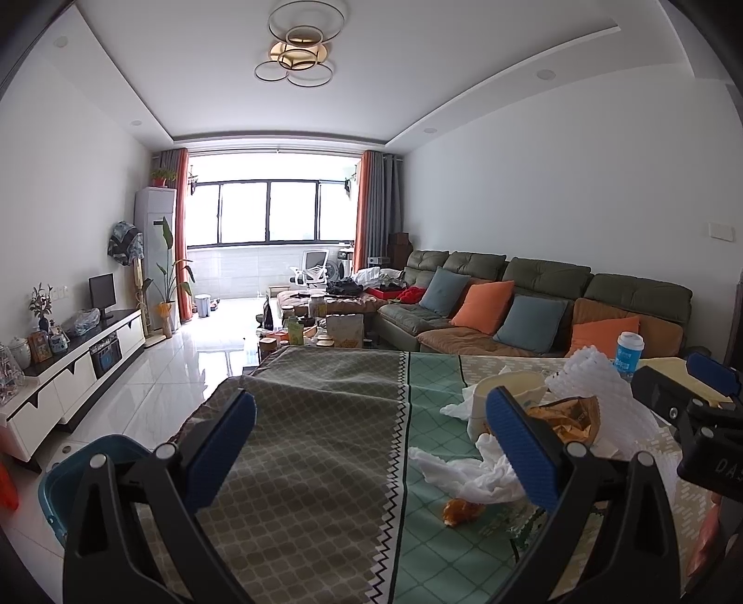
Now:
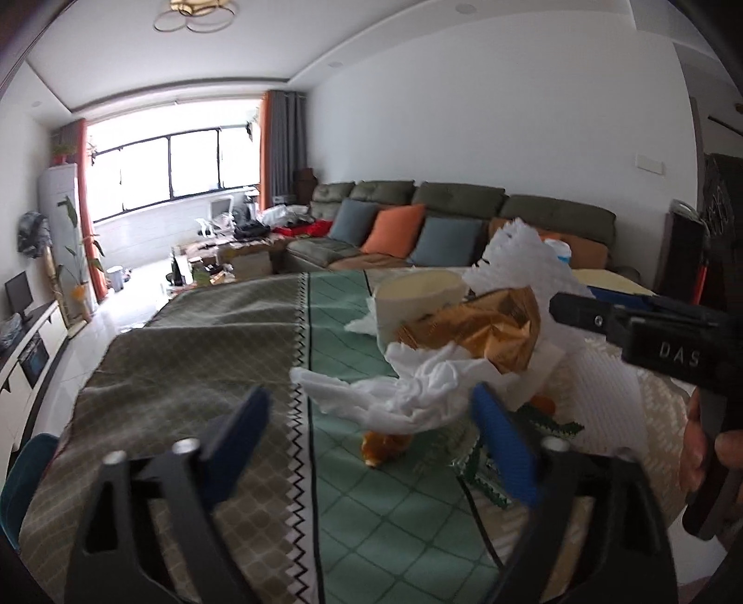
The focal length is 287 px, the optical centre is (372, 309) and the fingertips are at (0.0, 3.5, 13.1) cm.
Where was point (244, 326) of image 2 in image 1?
[352, 396]
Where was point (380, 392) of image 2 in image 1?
[469, 471]
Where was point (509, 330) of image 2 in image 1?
[574, 431]
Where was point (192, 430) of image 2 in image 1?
[302, 477]
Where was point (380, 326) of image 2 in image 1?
[473, 417]
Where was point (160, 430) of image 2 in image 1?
[271, 472]
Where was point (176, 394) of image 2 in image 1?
[285, 444]
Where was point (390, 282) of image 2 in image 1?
[486, 380]
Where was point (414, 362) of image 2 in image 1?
[498, 451]
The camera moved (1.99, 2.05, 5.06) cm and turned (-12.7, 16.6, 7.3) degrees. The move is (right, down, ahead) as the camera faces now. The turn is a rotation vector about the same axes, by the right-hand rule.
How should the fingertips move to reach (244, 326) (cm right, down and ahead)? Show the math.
Same point in image 1: (352, 396)
Lens distortion: too large to triangulate
Depth ≈ 26.7 cm
Right of the camera ≈ -12.8 cm
Down from the camera ≈ 1.7 cm
From the fingertips = (right, down, depth) − fingertips = (-12.8, 1.7, 26.7) − (0.0, 3.5, 13.1) = (-12.8, -1.8, 13.6) cm
Between the fingers? no
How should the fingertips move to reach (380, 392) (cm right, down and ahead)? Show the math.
Same point in image 1: (469, 471)
Lens distortion: too large to triangulate
Depth ≈ 13.4 cm
Right of the camera = (x − centre x) × depth ÷ focal length = (380 − 372) × 13.4 ÷ 287 = 0.4 cm
Down from the camera = (y − centre y) × depth ÷ focal length = (392 − 309) × 13.4 ÷ 287 = 3.9 cm
From the fingertips = (right, down, depth) − fingertips = (0.4, 3.9, 13.4) − (0.0, 3.5, 13.1) = (0.4, 0.4, 0.3) cm
Between the fingers? yes
